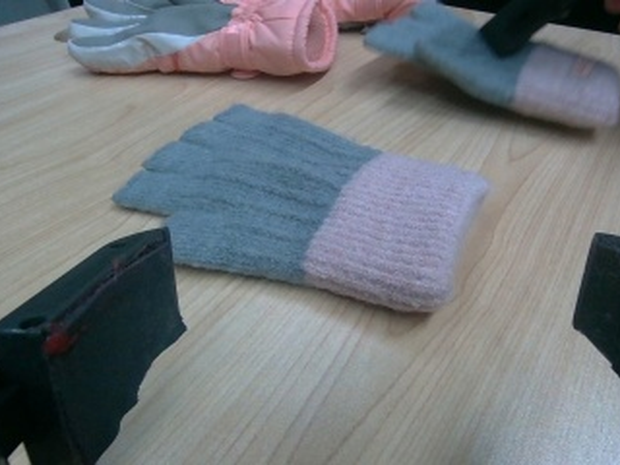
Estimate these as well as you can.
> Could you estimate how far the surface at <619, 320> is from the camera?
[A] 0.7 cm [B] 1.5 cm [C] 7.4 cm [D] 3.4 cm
C
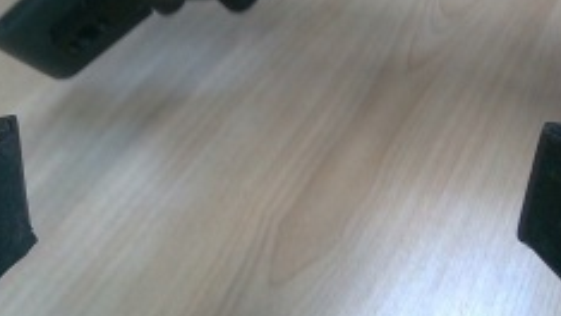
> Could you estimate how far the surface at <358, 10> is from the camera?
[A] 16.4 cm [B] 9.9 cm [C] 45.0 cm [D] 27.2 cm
D
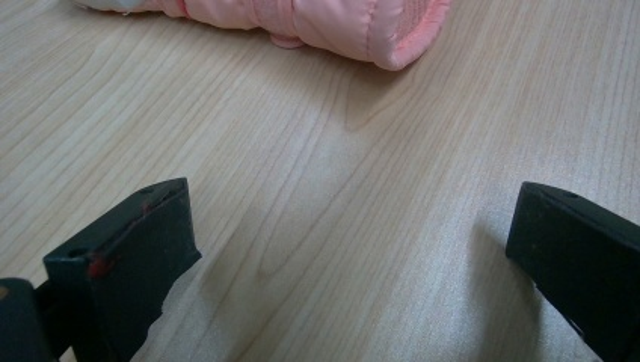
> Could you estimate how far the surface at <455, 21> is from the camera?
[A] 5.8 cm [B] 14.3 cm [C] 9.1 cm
B
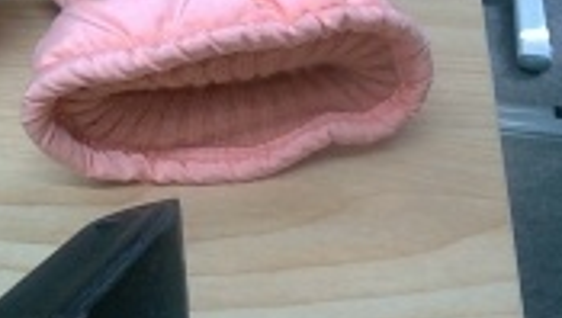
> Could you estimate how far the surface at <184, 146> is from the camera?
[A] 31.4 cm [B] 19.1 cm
B
